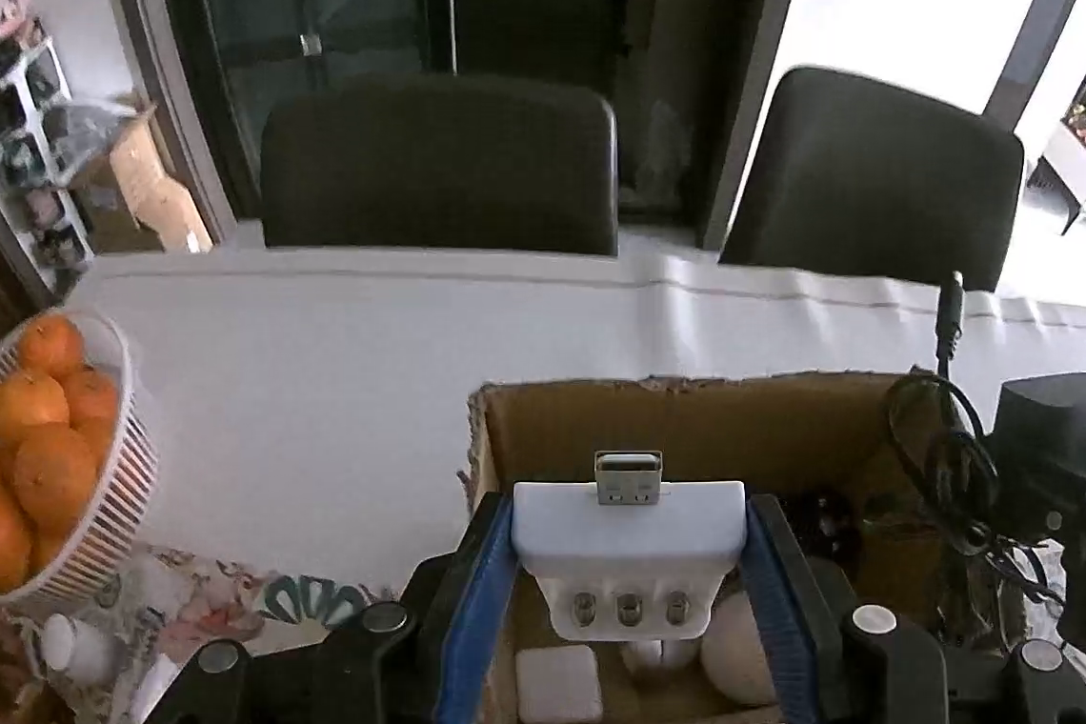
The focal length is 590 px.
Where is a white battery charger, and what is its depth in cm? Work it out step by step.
Location: (626, 554)
Opposite edges: (516, 549), (743, 545)
Span in the image = sqrt((743 - 516)^2 + (549 - 545)^2) = 227 px
Physical span ≈ 4.3 cm
Depth = focal length * physical span / span in the image = 590 * 4.3 / 227 = 11.2 cm
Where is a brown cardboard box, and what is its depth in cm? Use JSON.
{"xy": [779, 434], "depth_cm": 30.1}
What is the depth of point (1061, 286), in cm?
182.5
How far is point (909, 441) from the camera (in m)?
0.300
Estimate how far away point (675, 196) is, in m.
1.731
